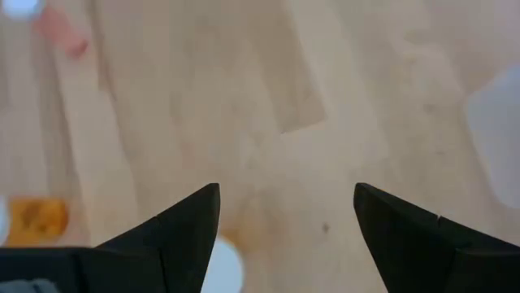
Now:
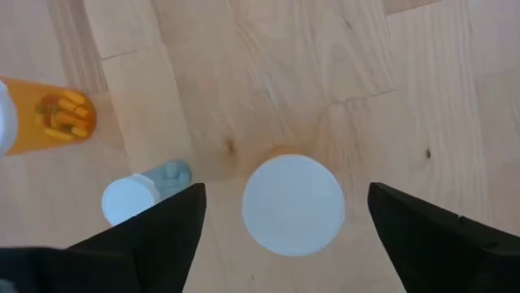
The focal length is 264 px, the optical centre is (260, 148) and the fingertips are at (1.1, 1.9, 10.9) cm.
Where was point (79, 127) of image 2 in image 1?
[54, 224]
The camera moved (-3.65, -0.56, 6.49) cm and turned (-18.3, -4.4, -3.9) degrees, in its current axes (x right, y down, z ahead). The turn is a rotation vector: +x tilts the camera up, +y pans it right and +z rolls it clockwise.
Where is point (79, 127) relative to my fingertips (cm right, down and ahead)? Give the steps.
Same point in image 1: (54, 224)
Lens distortion: small, but the parallax is too slight for a reliable depth
Estimated depth ≈ 16.8 cm
Right of the camera ≈ -11.7 cm
Down from the camera ≈ -1.3 cm
From the fingertips = (right, down, depth) − fingertips = (-11.7, -1.3, 16.8) − (1.1, 1.9, 10.9) = (-12.8, -3.2, 5.9) cm
Between the fingers? no
